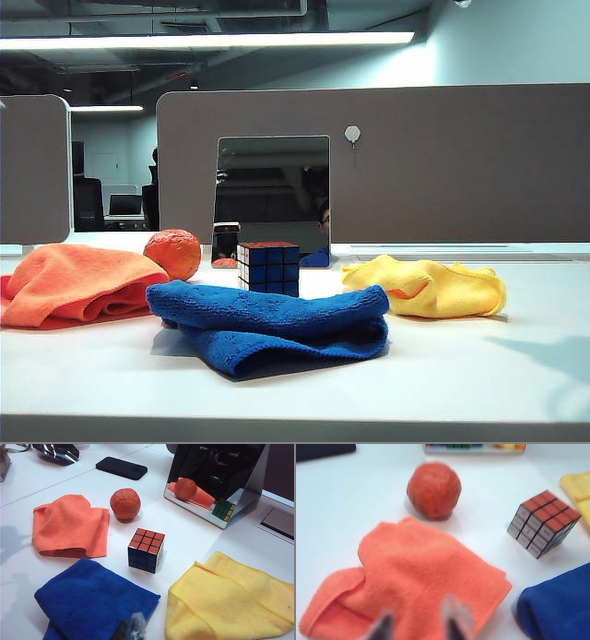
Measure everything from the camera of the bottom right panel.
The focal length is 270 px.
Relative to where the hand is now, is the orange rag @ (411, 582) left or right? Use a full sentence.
Relative to my fingers, the orange rag @ (411, 582) is on my left.

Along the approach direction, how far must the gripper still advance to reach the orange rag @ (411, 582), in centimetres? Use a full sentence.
Along where the gripper points, the separation between its tips and the orange rag @ (411, 582) is 13.3 cm.

